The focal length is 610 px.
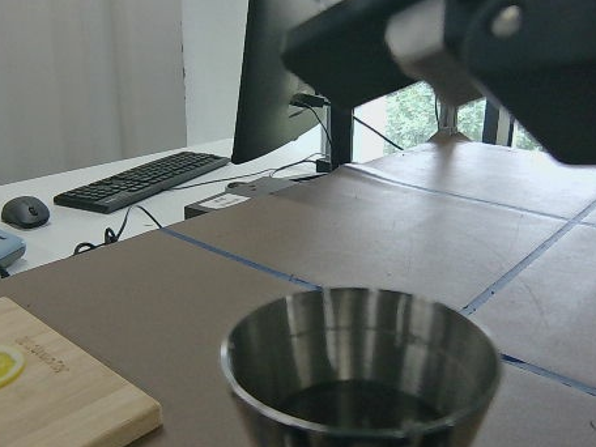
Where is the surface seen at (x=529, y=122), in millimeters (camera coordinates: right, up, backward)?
(33, 14, -86)

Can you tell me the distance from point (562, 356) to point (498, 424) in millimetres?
123

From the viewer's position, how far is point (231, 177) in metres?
1.392

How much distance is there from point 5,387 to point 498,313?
1.403 ft

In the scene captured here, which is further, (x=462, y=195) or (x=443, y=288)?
(x=462, y=195)

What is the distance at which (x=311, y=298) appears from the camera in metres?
0.154

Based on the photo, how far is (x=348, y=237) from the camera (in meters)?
0.769

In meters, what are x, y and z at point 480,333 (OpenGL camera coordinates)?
(0.042, -0.025, -0.139)

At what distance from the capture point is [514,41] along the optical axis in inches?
3.12

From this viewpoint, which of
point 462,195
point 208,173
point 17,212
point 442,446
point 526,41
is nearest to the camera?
point 526,41

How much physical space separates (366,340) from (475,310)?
459mm

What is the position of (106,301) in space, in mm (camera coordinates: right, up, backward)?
(-186, -76, -594)

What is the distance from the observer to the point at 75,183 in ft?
4.374

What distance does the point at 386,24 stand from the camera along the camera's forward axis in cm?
10.6

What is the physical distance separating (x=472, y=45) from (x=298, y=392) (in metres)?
0.099

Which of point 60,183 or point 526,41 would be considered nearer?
point 526,41

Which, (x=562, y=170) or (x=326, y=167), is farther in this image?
(x=326, y=167)

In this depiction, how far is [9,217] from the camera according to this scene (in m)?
1.078

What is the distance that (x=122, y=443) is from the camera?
0.398 metres

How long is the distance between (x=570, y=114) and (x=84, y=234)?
40.94 inches

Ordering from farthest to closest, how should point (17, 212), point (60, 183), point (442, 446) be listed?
point (60, 183) → point (17, 212) → point (442, 446)

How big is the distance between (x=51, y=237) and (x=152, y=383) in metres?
0.640

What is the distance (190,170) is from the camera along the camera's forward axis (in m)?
1.390
